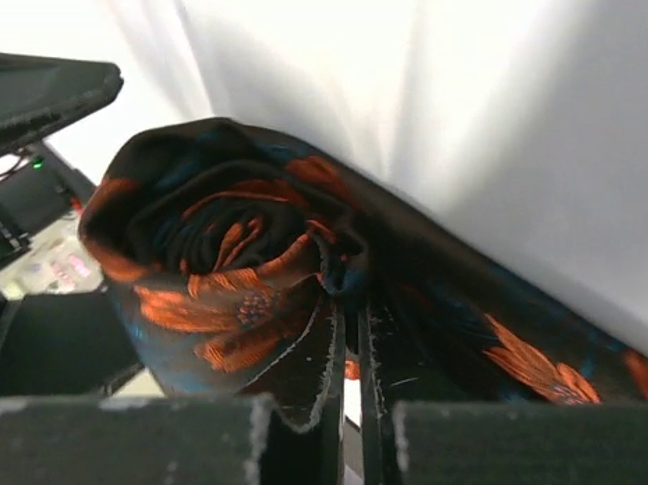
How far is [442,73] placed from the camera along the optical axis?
0.087 m

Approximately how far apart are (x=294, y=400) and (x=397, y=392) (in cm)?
1.5

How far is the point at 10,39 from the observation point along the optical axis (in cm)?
33.4

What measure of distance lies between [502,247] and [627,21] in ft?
0.174

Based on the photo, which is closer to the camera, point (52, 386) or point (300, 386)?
point (300, 386)

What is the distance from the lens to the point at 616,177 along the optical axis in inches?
2.92

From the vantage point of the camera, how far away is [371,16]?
9.1cm

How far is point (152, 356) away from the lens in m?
0.142

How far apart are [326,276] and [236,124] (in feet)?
0.166

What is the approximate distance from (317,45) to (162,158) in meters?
0.059

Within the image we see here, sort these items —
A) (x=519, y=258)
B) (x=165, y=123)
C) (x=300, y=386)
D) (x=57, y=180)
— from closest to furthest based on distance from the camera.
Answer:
(x=300, y=386)
(x=519, y=258)
(x=165, y=123)
(x=57, y=180)

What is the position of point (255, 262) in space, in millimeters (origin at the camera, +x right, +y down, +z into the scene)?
(-17, 5, 136)

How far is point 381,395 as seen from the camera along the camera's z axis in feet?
0.258

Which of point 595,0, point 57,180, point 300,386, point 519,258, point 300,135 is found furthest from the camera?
point 57,180

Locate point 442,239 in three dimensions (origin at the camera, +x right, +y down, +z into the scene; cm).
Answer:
(2.6, -0.1, 11.8)

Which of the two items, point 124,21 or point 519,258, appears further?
point 124,21

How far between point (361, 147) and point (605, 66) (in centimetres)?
6.1

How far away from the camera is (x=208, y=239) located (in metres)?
0.140

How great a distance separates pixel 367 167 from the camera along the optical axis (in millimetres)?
124

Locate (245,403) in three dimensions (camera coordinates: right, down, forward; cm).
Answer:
(-0.5, 1.0, 3.5)

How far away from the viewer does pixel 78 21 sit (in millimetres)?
214

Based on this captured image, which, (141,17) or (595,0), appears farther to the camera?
(141,17)

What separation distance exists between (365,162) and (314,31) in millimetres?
31
